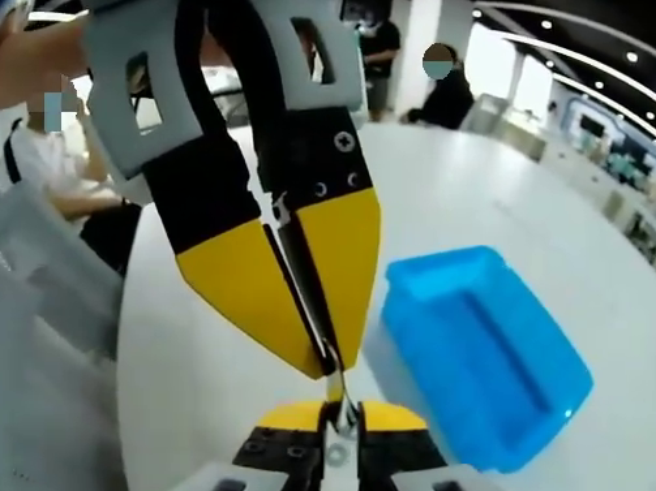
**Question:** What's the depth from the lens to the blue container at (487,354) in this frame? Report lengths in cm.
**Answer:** 20.0

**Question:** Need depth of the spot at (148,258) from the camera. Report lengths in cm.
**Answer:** 26.1

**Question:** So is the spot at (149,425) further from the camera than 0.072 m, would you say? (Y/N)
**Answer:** Y

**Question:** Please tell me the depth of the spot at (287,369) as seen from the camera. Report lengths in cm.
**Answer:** 18.8

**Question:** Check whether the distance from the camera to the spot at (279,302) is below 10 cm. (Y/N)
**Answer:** Y

